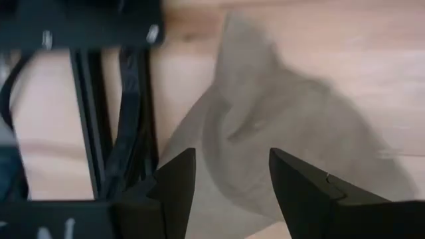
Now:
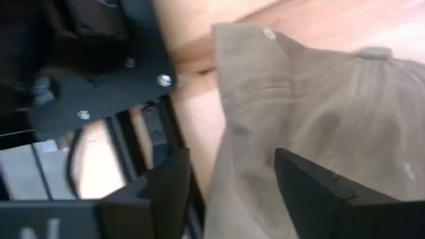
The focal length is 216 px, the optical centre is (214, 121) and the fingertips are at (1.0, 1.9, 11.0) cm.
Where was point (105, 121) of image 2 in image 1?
[73, 54]
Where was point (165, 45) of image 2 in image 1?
[161, 0]
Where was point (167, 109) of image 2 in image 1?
[144, 61]
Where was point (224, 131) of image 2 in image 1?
[198, 99]
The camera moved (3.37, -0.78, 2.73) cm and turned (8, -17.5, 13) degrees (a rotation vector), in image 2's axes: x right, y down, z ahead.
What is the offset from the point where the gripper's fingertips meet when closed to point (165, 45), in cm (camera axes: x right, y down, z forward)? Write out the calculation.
In image 1: (161, 0)
Lens distortion: small
Without the rotation = (161, 0) rotated by (-8, 17.5, -13) degrees = (209, 47)
Disparity in x = 209 - 165 = 44 px
Pixels from centre = 209 - 214 = -5 px
Depth = (focal length * move right - pixels from centre * move ahead) / disparity = (216 * 3.37 - (-5) * 2.73) / 44 = (727.92 - (-13.65)) / 44 = 741.57 / 44 = 16.9 cm
Right of the camera = (x - centre x) * depth / focal length = (165 - 214) * 16.9 / 216 = -3.8 cm
Down from the camera = (y - centre y) * depth / focal length = (45 - 121) * 16.9 / 216 = -5.9 cm
Offset = (right, down, depth) - fingertips = (-3.8, -5.9, 16.9) - (1.0, 1.9, 11.0) = (-4.8, -7.8, 5.9) cm
Between the fingers? no
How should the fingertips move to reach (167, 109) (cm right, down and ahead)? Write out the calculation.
In image 1: (144, 61)
Lens distortion: small
Without the rotation = (144, 61) rotated by (-8, 17.5, -13) degrees = (205, 103)
Disparity in x = 205 - 167 = 38 px
Pixels from centre = 205 - 214 = -9 px
Depth = (focal length * move right - pixels from centre * move ahead) / disparity = (216 * 3.37 - (-9) * 2.73) / 38 = (727.92 - (-24.57)) / 38 = 752.49 / 38 = 19.8 cm
Right of the camera = (x - centre x) * depth / focal length = (167 - 214) * 19.8 / 216 = -4.3 cm
Down from the camera = (y - centre y) * depth / focal length = (109 - 121) * 19.8 / 216 = -1.1 cm
Offset = (right, down, depth) - fingertips = (-4.3, -1.1, 19.8) - (1.0, 1.9, 11.0) = (-5.3, -3.0, 8.8) cm
Between the fingers? no
